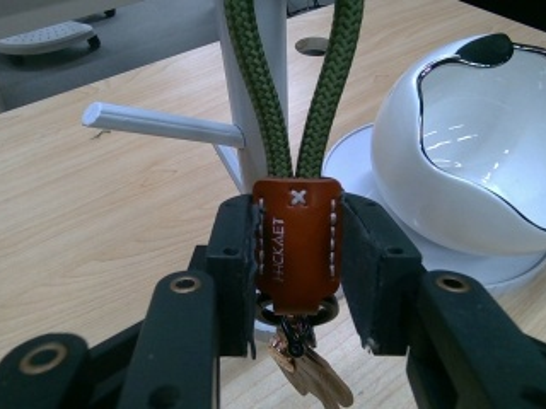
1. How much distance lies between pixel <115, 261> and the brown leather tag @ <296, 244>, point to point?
20.0 cm
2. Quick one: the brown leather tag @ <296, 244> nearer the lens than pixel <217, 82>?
yes
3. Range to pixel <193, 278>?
7.3 cm
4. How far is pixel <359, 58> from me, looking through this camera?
43.3 cm
